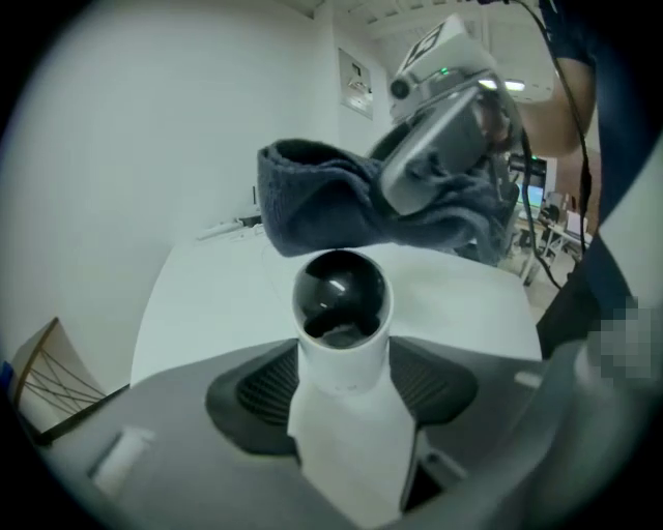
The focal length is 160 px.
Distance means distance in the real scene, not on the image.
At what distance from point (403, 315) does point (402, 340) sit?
11.6cm

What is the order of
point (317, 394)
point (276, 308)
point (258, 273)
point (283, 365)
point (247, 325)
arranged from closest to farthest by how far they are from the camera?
point (283, 365) → point (317, 394) → point (247, 325) → point (276, 308) → point (258, 273)

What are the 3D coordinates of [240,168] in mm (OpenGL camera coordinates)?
(-581, 568, -757)

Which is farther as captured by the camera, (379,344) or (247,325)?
(247,325)

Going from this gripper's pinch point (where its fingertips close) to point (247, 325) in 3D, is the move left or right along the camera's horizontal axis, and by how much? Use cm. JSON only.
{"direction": "left", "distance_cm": 13.1}

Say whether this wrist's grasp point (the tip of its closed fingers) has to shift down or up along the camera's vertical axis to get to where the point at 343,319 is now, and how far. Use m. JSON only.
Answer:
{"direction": "up", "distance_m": 0.026}

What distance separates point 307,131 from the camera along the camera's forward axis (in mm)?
968

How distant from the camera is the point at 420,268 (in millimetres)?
288

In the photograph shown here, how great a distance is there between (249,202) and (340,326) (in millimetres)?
1056

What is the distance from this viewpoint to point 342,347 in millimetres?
72

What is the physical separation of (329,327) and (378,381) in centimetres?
9.4

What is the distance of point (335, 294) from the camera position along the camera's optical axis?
0.07m

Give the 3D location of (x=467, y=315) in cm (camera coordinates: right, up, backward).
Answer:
(17.6, -7.2, -17.0)

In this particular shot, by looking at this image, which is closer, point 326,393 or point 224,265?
point 326,393

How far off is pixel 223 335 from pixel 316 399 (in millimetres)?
146

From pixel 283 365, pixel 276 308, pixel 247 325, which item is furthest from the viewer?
pixel 276 308

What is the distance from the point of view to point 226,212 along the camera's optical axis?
78.3 centimetres

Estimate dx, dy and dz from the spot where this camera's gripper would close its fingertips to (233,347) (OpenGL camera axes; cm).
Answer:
(-13.3, -4.8, -4.3)

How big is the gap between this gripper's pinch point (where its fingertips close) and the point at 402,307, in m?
0.12

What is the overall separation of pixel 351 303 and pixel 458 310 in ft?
0.66

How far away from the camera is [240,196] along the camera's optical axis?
2.679 feet

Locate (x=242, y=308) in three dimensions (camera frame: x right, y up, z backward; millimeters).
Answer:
(-147, -72, -213)

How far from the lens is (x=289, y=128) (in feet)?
2.85

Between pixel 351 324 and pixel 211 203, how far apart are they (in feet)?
3.35

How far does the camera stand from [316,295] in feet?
0.24

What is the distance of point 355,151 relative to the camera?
111.3 centimetres
